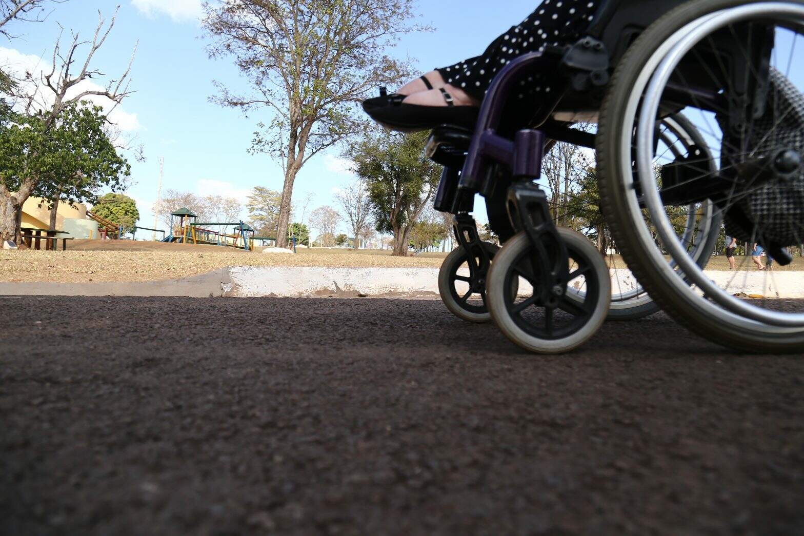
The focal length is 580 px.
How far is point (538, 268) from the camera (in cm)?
93.5
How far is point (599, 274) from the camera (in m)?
0.925
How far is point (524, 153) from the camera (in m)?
0.944
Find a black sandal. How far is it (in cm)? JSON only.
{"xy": [424, 115], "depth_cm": 106.1}
